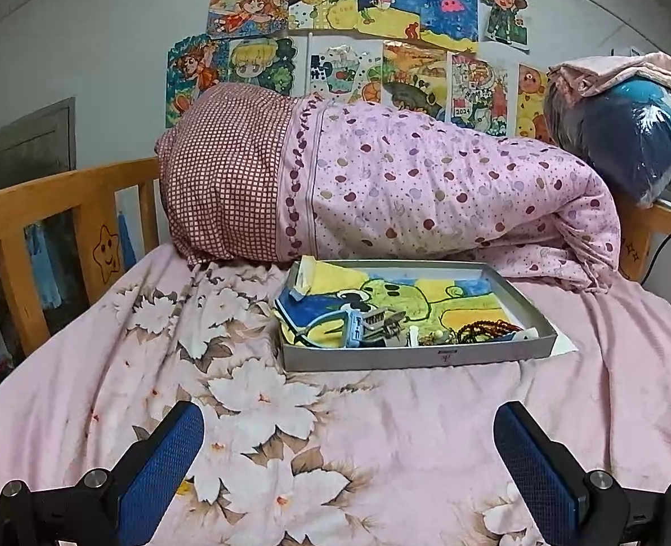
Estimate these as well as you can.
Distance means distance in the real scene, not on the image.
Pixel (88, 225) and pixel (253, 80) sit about 35.6 inches from each other.
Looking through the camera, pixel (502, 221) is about 21.7 inches away.
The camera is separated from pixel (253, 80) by 43.2 inches.
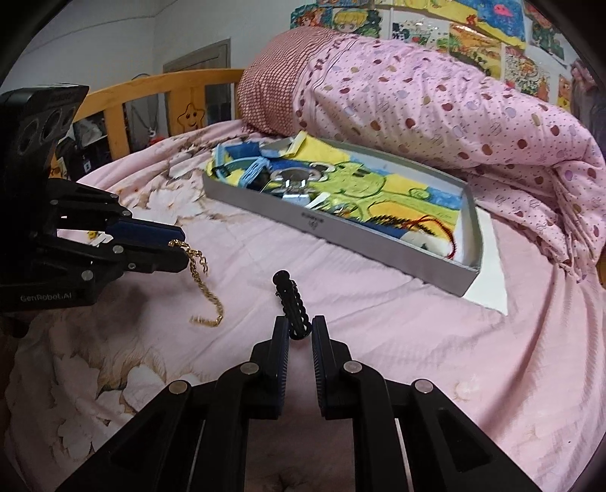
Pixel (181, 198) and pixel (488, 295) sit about 15.5 inches from each other.
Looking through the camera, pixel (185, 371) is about 5.0 inches away.
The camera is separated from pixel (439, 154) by 11.9 inches.
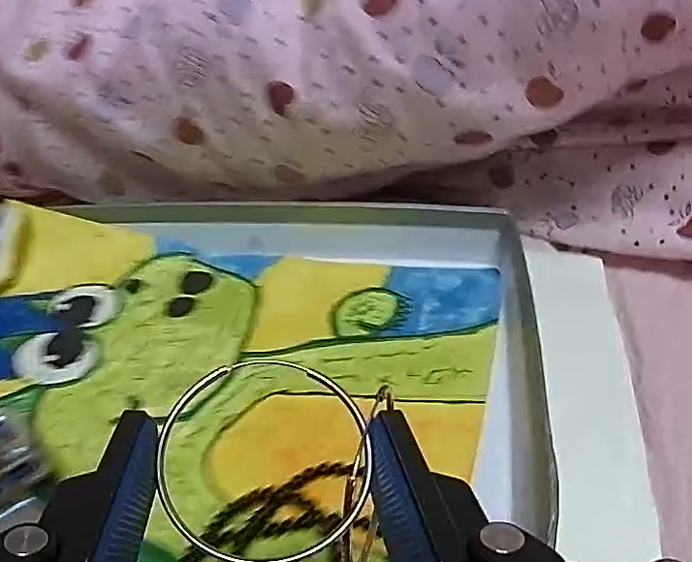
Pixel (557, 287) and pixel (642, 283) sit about 2.1 inches from each other.
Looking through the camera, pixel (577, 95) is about 10.7 inches away.
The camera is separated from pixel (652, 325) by 11.5 inches.
